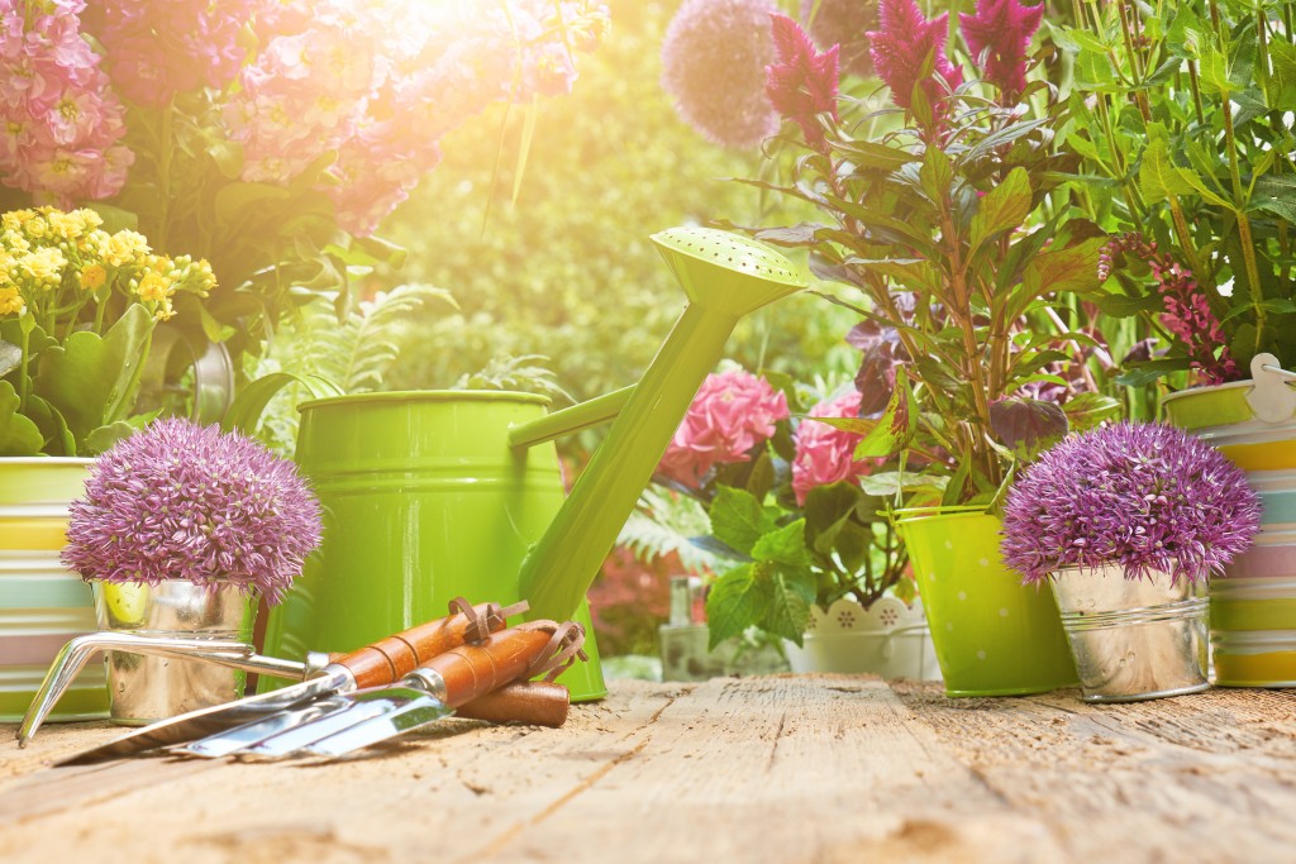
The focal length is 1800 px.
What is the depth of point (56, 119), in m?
0.969
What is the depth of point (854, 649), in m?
1.187
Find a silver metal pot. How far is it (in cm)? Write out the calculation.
Pixel: (171, 621)
Edges: (110, 712), (230, 583)
Apparent size = √((230 − 110)² + (712 − 583)²) = 176 px
Real size ≈ 8.6 cm
Depth = focal length × real size ÷ apparent size = 1800 × 8.6 ÷ 176 = 88.0 cm
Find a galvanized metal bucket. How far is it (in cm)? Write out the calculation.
Pixel: (1134, 634)
Edges: (1054, 595), (1206, 668)
Apparent size = √((1206 − 1054)² + (668 − 595)²) = 169 px
Real size ≈ 8.4 cm
Depth = focal length × real size ÷ apparent size = 1800 × 8.4 ÷ 169 = 89.5 cm
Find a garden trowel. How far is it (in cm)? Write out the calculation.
Pixel: (311, 688)
Edges: (58, 762), (522, 606)
Apparent size = √((522 − 58)² + (762 − 606)²) = 490 px
Real size ≈ 21.7 cm
Depth = focal length × real size ÷ apparent size = 1800 × 21.7 ÷ 490 = 79.7 cm
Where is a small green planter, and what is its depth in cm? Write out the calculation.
Pixel: (984, 609)
Edges: (923, 514), (1037, 692)
Apparent size = √((1037 − 923)² + (692 − 514)²) = 211 px
Real size ≈ 11.5 cm
Depth = focal length × real size ÷ apparent size = 1800 × 11.5 ÷ 211 = 98.1 cm
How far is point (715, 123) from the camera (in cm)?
126.3
